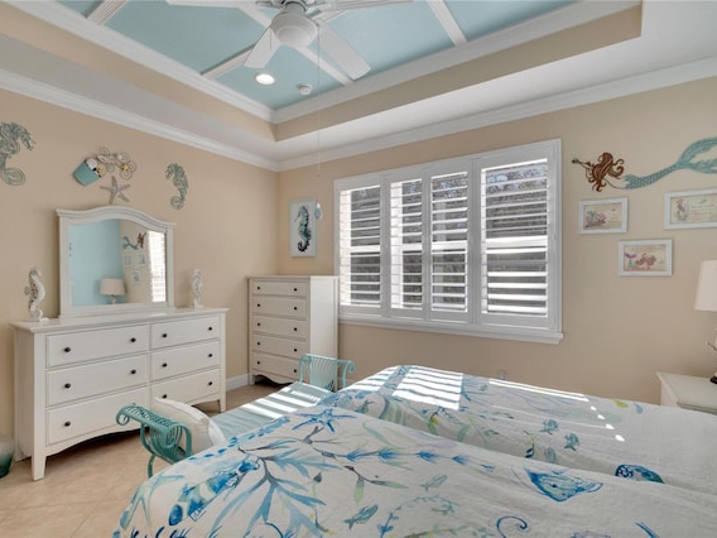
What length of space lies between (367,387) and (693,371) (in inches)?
87.7

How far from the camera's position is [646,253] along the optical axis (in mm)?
2526

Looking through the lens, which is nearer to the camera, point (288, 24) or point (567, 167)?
point (288, 24)

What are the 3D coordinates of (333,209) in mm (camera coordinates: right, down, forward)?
(-282, -683, 4090)

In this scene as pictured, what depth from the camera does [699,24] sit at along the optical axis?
6.52 ft

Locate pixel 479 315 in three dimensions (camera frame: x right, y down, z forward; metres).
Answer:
(1.06, 0.41, 3.17)

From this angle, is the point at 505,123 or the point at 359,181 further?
the point at 359,181

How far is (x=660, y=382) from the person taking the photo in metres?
2.43

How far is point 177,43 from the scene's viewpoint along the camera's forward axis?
8.46 feet

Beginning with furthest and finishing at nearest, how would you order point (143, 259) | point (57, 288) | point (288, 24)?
point (143, 259), point (57, 288), point (288, 24)

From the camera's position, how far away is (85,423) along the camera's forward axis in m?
2.52

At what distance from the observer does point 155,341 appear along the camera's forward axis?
2.91m

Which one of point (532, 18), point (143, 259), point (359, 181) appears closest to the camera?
point (532, 18)

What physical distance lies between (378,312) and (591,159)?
7.50 ft

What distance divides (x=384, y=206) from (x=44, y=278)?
2.91 meters

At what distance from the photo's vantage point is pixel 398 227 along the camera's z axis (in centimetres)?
364

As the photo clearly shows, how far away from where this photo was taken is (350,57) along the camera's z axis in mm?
1972

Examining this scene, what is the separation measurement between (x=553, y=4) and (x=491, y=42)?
0.41m

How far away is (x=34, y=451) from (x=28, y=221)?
1.59 metres

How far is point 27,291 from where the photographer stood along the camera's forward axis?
2.61m

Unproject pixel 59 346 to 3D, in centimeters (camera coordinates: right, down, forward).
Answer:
(-200, 52, 241)

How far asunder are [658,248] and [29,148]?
4.55m

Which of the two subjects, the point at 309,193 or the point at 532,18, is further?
the point at 309,193
